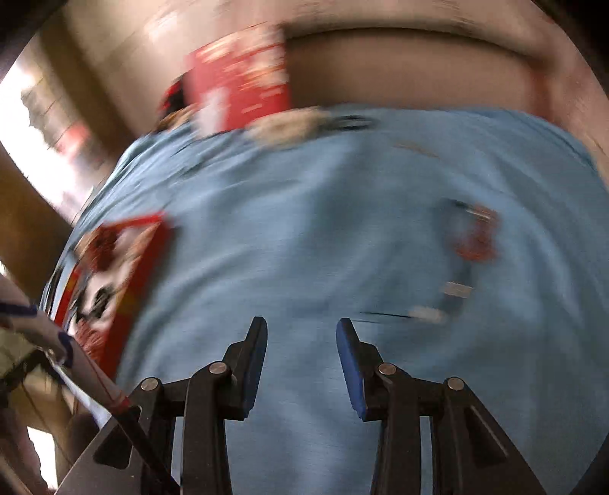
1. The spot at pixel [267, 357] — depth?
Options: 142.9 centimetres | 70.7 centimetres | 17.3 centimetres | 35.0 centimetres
17.3 centimetres
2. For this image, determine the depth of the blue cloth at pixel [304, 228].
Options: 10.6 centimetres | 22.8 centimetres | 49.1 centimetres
22.8 centimetres
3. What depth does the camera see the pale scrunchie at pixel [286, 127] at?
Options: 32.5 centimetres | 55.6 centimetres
32.5 centimetres
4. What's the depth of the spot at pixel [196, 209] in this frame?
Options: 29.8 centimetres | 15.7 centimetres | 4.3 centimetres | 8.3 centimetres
29.8 centimetres
